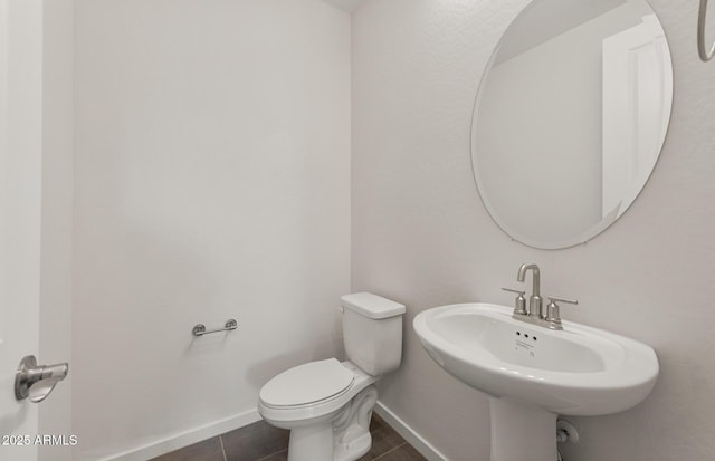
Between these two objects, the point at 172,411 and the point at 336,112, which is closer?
the point at 172,411

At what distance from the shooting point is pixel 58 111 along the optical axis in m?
1.05

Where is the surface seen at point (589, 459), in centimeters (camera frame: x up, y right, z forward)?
(-71, 72, 88)

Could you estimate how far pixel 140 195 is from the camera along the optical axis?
1.38m

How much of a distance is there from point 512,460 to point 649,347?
499mm

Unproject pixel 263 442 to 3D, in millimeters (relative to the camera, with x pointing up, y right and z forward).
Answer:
(-1124, -500, 1515)

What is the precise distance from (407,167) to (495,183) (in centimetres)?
50

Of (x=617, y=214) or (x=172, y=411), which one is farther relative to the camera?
(x=172, y=411)

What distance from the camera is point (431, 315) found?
1042 mm

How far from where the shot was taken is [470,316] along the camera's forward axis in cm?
107

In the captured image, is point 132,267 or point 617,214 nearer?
point 617,214

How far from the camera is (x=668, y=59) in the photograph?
75 centimetres

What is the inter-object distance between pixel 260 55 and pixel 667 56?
1749 millimetres

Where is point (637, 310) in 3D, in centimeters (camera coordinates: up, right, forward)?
(-22, 78, 80)

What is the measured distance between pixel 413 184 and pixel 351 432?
1.32 metres

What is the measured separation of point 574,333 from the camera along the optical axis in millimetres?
852

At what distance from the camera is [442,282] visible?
134 cm

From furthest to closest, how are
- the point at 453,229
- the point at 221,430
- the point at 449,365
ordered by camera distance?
the point at 221,430
the point at 453,229
the point at 449,365

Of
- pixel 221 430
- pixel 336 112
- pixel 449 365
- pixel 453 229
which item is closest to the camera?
pixel 449 365

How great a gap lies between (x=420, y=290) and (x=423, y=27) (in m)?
1.33

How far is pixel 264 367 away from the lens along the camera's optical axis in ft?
5.57

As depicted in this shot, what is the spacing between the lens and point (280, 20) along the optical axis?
1.73 metres

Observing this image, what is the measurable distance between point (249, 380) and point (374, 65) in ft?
6.66
